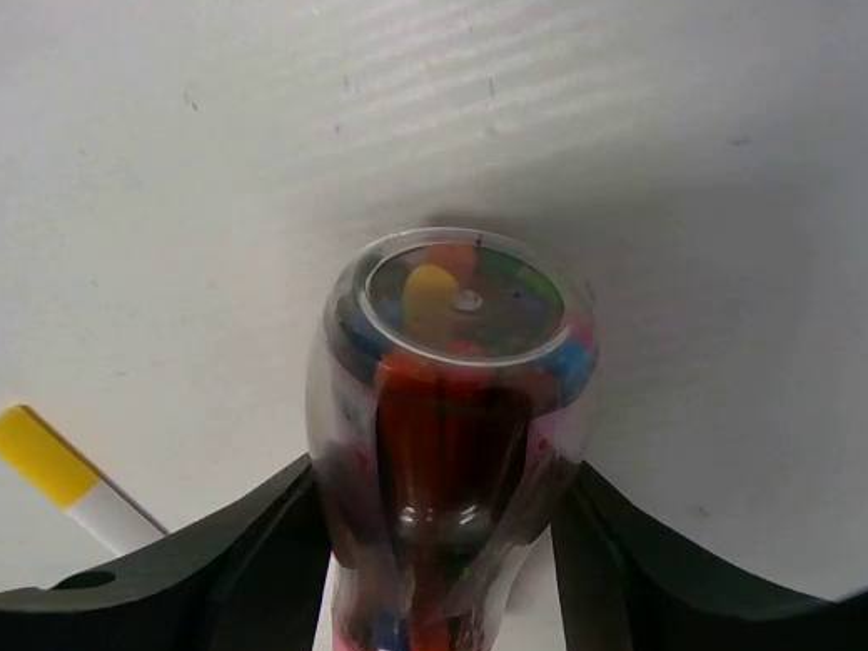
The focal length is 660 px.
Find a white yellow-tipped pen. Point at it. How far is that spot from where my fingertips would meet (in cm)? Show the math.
Where the fingertips would meet: at (445, 463), depth ≈ 14.9 cm
White yellow-tipped pen: at (14, 434), depth ≈ 17.8 cm
Forward = object depth - fingertip depth = 17.8 - 14.9 = 2.9 cm
Right of the fingertips ≈ -12.0 cm
Down from the fingertips ≈ -0.4 cm
Straight-line distance = √(forward² + right² + down²) = √(2.9² + (-12.0)² + (-0.4)²) = 12.4 cm
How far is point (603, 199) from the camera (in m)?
0.114
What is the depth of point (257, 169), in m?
0.122
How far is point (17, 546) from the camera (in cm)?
22.8
